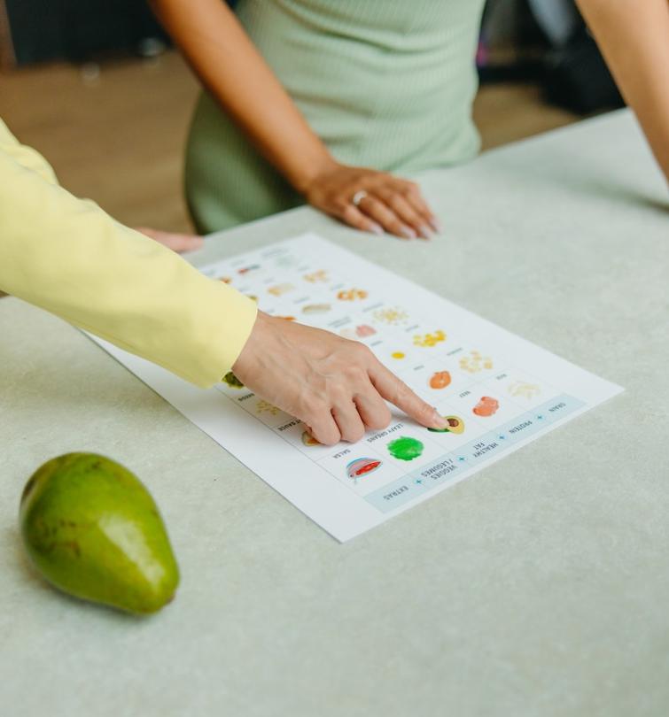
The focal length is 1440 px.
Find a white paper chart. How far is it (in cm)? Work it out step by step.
Position in the image: (407, 343)
Edge pixels: (98, 340), (616, 393)
Span in the image = sqrt((616 - 98)^2 + (393 - 340)^2) = 521 px
Real span ≈ 38.0 cm
Depth = focal length * real span / span in the image = 1440 * 38.0 / 521 = 105.0 cm
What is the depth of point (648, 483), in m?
0.946
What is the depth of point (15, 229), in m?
0.944
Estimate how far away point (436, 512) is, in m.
0.929
